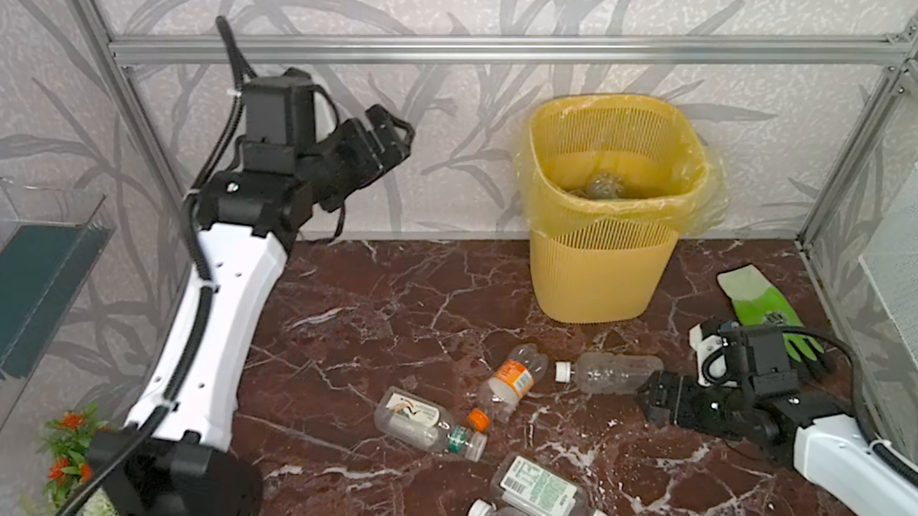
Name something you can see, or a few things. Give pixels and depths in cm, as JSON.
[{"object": "clear bottle white cap", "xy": [606, 186], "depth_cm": 107.2}, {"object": "yellow ribbed plastic bin", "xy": [613, 179], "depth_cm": 108.0}, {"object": "yellow bin liner bag", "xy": [628, 154], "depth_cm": 109.8}]
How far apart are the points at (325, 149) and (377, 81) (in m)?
0.41
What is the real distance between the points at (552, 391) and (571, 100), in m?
0.47
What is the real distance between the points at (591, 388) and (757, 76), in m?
0.57
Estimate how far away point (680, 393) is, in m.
0.79
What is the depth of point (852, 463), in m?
0.55
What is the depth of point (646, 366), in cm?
99.2
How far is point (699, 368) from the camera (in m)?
0.81
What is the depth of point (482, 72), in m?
1.03
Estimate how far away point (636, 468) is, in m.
0.94
